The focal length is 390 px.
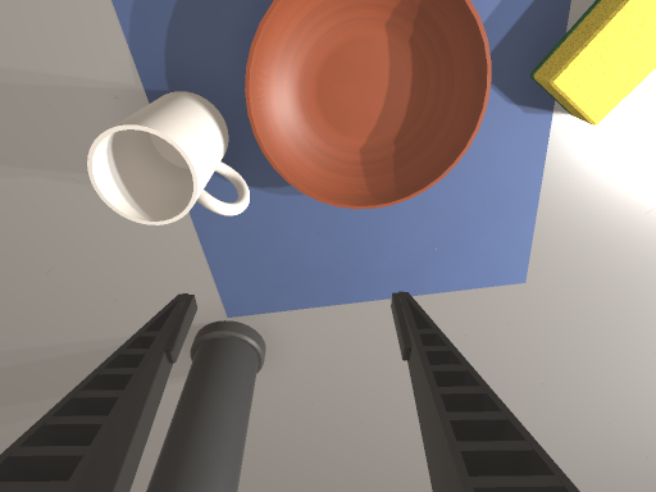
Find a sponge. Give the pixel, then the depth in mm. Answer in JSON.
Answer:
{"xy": [601, 58], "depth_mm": 293}

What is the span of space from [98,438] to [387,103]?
0.323 m

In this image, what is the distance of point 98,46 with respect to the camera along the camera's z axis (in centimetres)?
31.7

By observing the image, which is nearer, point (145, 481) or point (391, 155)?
point (391, 155)

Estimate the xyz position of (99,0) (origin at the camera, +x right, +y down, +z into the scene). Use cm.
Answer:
(-17.4, -18.7, 30.0)

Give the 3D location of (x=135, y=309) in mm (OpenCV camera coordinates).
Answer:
(-227, 75, 463)

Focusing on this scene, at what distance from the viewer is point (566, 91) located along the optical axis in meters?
0.306

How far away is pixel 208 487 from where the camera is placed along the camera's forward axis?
0.318m

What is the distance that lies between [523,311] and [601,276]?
92 millimetres

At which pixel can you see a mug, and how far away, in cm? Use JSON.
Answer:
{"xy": [156, 168], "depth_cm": 34.3}

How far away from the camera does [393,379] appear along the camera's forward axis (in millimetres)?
537

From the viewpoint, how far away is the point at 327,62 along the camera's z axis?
1.055ft

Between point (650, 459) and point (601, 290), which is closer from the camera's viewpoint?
point (601, 290)

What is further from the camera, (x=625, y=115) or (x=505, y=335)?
(x=505, y=335)

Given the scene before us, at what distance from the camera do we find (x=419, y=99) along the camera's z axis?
0.338m

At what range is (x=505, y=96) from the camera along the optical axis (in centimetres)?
34.2

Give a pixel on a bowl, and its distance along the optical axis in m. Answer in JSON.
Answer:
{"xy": [367, 95], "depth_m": 0.336}

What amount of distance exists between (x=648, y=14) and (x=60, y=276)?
0.581 meters

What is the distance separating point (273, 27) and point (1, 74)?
23.5cm

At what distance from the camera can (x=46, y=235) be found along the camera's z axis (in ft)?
1.338
